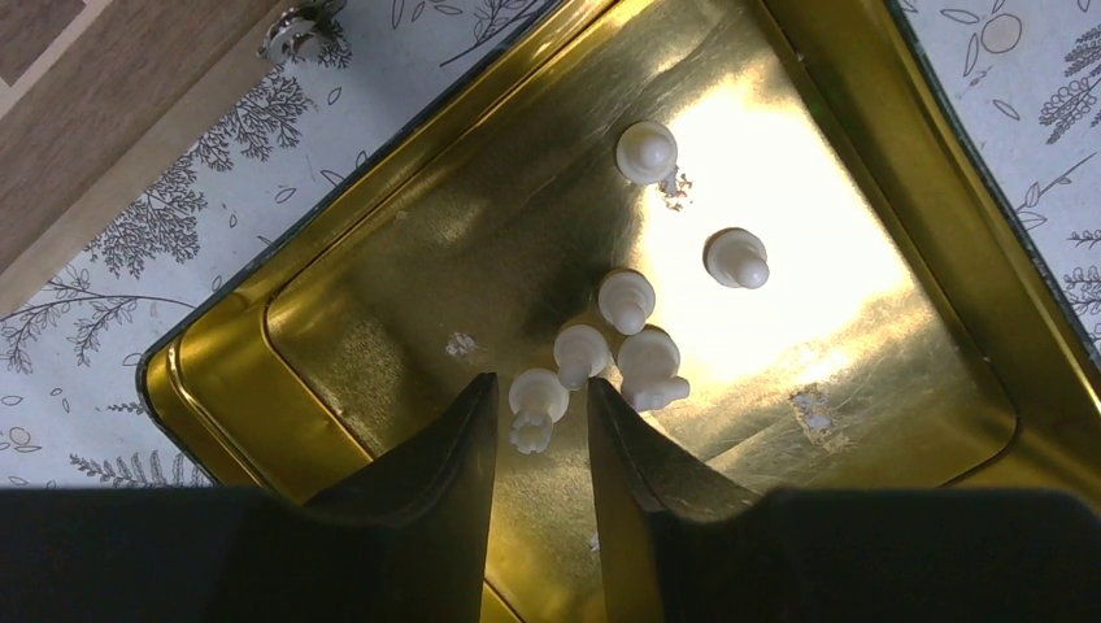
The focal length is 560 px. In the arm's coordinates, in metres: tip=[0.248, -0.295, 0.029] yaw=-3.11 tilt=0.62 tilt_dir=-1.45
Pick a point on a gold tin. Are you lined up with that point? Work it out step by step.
Gold tin: at (422, 286)
Where the gripper would land, going straight down: (549, 367)
Error right in the picture ≈ -0.038 m
Error up in the picture ≈ 0.023 m
Picture right, in the arm's axes = (cos(yaw), sin(yaw)) = (cos(-3.11), sin(-3.11)) = (-1.000, -0.032)
Picture up, in the arm's axes = (-sin(yaw), cos(yaw)) = (0.032, -1.000)
Move = error right × picture right + error up × picture up = -0.038 × (-1.000, -0.032) + 0.023 × (0.032, -1.000) = (0.039, -0.022) m
Target = tip + move = (0.248, -0.295) + (0.039, -0.022) = (0.287, -0.317) m
Length of the move = √(0.039² + (-0.022)²) = 0.045 m
Lined up (within 0.02 m)? 0.045 ≥ 0.02, so no
